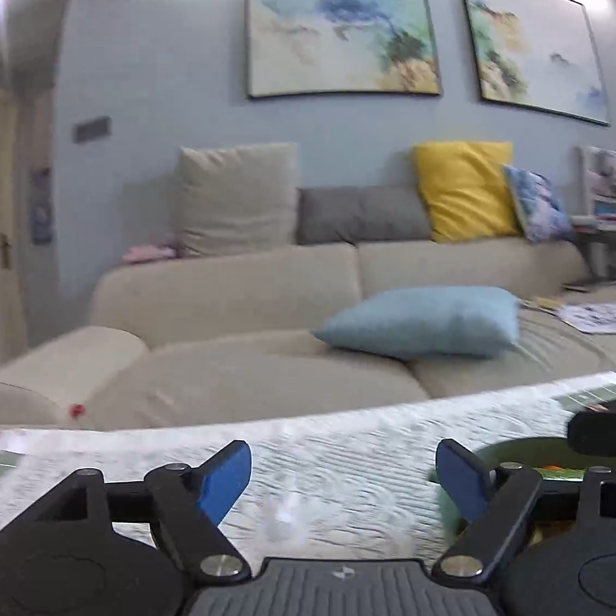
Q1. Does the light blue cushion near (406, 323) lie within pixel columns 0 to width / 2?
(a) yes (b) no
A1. (b)

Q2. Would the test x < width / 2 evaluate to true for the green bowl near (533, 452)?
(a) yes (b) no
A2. (b)

